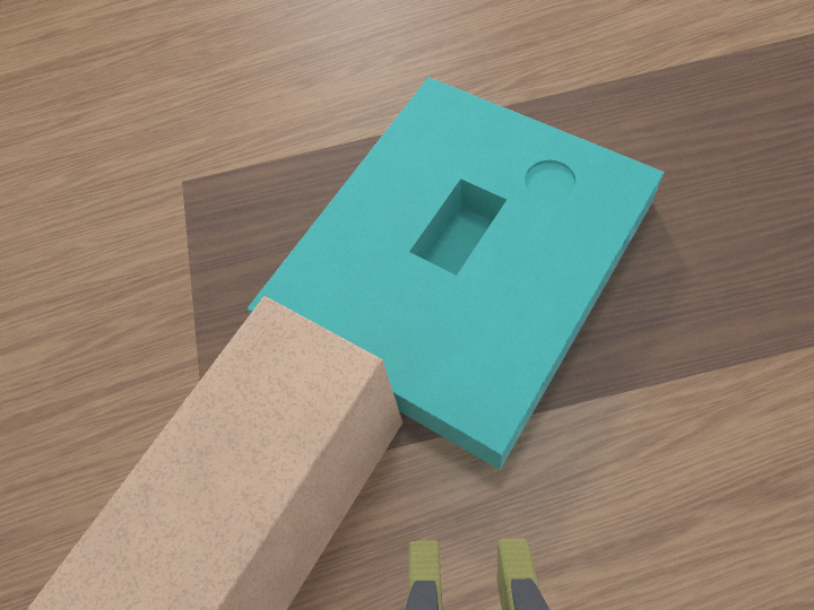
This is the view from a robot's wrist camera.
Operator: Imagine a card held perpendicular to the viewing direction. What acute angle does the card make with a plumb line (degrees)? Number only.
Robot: 63
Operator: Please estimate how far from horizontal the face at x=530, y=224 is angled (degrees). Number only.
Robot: 0
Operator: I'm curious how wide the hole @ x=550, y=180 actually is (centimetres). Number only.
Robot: 3.3
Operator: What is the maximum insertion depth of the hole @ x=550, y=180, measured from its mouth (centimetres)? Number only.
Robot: 0.3
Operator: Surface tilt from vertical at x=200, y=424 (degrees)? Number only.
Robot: 90
